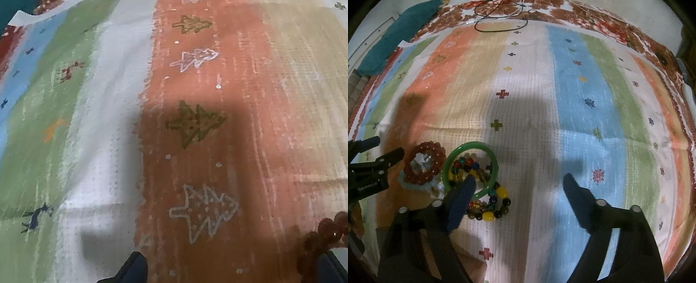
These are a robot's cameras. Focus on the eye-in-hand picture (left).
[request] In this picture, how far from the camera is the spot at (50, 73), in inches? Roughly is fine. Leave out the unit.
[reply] 11
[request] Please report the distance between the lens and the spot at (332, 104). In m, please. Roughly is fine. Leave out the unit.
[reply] 0.16
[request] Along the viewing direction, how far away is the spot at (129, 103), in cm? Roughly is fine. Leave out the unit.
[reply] 20
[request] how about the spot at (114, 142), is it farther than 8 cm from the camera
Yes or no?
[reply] Yes.
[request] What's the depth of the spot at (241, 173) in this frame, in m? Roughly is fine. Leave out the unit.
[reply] 0.15
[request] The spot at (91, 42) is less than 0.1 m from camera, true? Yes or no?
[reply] No.
